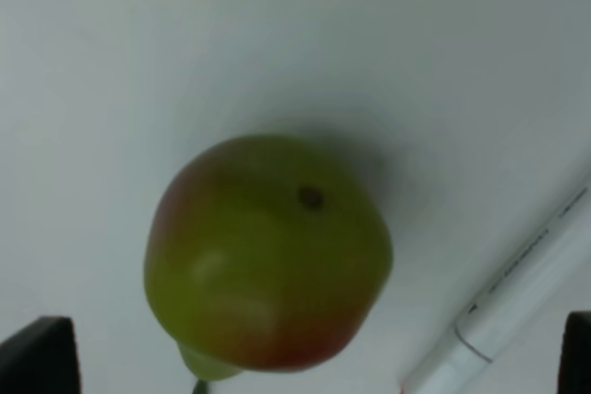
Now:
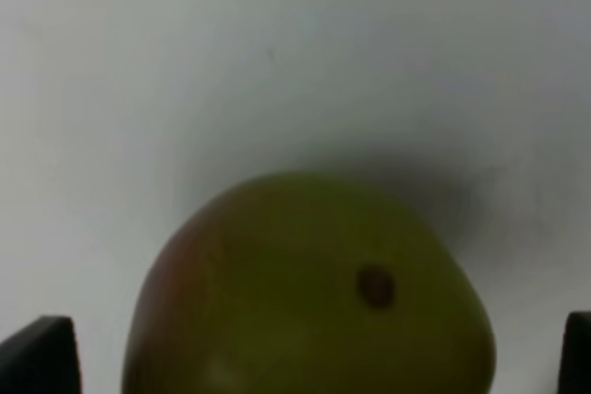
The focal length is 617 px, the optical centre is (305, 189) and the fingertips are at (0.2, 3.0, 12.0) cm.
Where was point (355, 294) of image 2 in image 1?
[297, 201]
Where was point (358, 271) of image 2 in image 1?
[300, 188]
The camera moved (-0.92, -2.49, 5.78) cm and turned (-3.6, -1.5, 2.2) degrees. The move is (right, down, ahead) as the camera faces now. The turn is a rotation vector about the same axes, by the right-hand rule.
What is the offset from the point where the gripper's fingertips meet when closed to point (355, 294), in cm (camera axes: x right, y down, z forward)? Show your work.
Same point in image 1: (297, 201)
Lens distortion: small
Without the rotation = (297, 201) rotated by (3.6, 1.5, -2.2) degrees = (313, 162)
Disparity in y = 162 - 294 = -132 px
Pixels from centre = 162 - 189 = -27 px
Depth = (focal length * move down - pixels from centre * move ahead) / disparity = (617 * (-2.49) - (-27) * 5.78) / (-132) = (-1536.33 - (-156.06)) / (-132) = -1380.27 / (-132) = 10.5 cm
Right of the camera = (x - centre x) * depth / focal length = (355 - 305) * 10.5 / 617 = 0.9 cm
Down from the camera = (y - centre y) * depth / focal length = (294 - 189) * 10.5 / 617 = 1.8 cm
Offset = (right, down, depth) - fingertips = (0.9, 1.8, 10.5) - (0.2, 3.0, 12.0) = (0.7, -1.2, -1.5) cm
Would the fingertips close on that exact spot? maybe
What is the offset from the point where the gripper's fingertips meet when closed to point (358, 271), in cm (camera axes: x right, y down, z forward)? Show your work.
Same point in image 1: (300, 188)
Lens distortion: small
Without the rotation = (300, 188) rotated by (3.6, 1.5, -2.2) degrees = (315, 149)
Disparity in y = 149 - 271 = -122 px
Pixels from centre = 149 - 189 = -40 px
Depth = (focal length * move down - pixels from centre * move ahead) / disparity = (617 * (-2.49) - (-40) * 5.78) / (-122) = (-1536.33 - (-231.2)) / (-122) = -1305.13 / (-122) = 10.7 cm
Right of the camera = (x - centre x) * depth / focal length = (358 - 305) * 10.7 / 617 = 0.9 cm
Down from the camera = (y - centre y) * depth / focal length = (271 - 189) * 10.7 / 617 = 1.4 cm
Offset = (right, down, depth) - fingertips = (0.9, 1.4, 10.7) - (0.2, 3.0, 12.0) = (0.7, -1.6, -1.3) cm
Would the fingertips close on that exact spot? no
